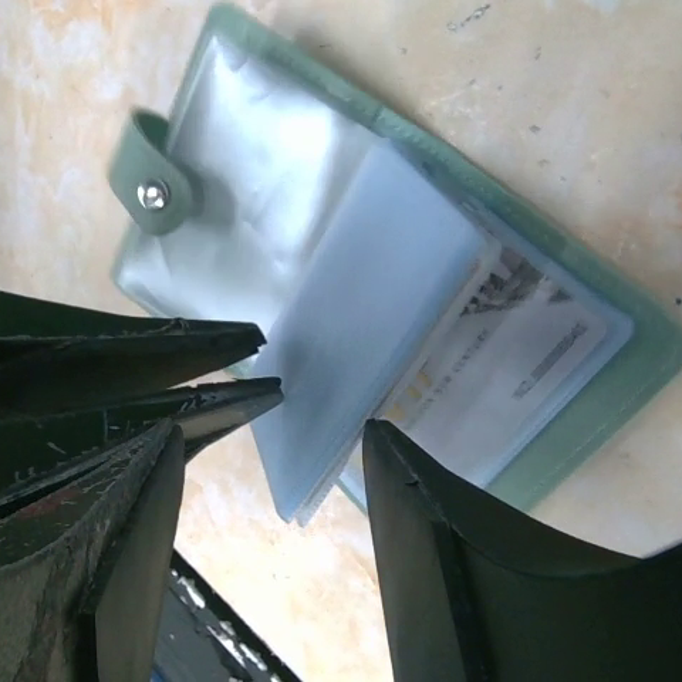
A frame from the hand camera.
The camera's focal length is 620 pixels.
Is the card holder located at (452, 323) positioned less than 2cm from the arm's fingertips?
No.

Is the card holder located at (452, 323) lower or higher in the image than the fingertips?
Higher.

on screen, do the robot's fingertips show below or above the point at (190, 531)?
Above.

